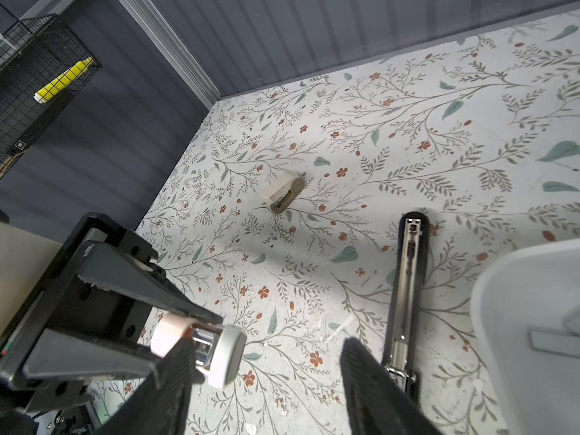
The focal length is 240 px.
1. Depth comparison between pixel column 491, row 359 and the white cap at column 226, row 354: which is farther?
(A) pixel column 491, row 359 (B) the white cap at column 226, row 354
(A)
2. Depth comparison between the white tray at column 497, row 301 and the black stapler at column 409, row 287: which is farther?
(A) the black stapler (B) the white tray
(A)
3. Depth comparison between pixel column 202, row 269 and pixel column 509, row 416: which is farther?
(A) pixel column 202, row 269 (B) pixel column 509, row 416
(A)
